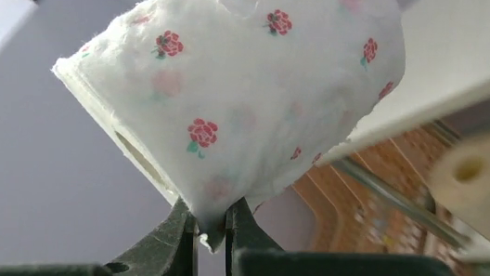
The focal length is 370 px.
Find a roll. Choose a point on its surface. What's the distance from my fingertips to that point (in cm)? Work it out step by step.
Where the fingertips would meet: at (225, 199), depth ~ 14.9 cm
Roll: at (477, 179), depth ~ 44.8 cm
Ahead = object depth - fingertip depth = 44.8 - 14.9 = 29.9 cm
Right of the fingertips ~ 30.6 cm
Down from the fingertips ~ 1.0 cm
Distance = sqrt(ahead**2 + right**2 + down**2) = sqrt(29.9**2 + 30.6**2 + 1.0**2) = 42.8 cm
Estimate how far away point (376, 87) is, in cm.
15.1
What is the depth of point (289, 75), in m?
0.132
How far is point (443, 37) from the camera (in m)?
0.355
